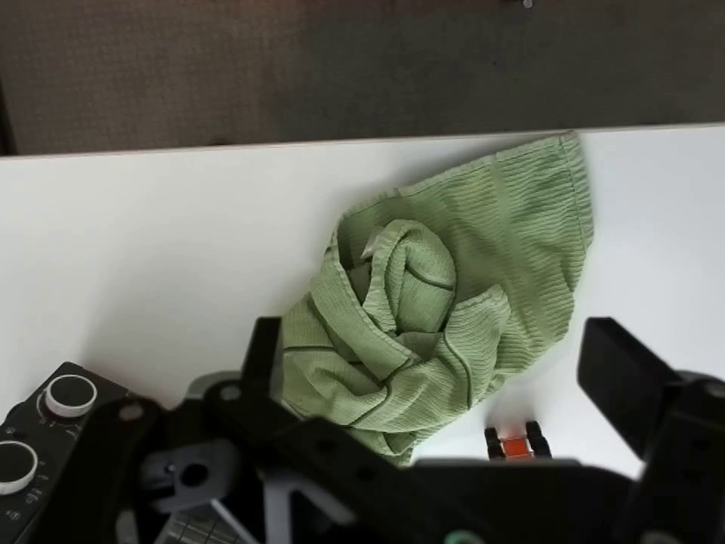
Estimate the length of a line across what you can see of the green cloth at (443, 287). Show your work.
True size ~ 20.1 cm
Opposite edges: (373, 198), (512, 374)
Size in the image = sqrt((512 - 373)**2 + (374 - 198)**2) = 224 px
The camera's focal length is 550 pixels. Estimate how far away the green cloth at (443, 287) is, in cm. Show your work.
Depth = focal length * true size / size in the image = 550 * 20.1 / 224 = 49.4 cm
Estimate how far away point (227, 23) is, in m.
1.194
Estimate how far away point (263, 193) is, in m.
0.500
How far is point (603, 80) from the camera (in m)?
1.145
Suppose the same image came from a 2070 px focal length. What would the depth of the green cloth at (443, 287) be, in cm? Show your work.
Depth = focal length * true size / size in the image = 2070 * 20.1 / 224 = 185.7 cm
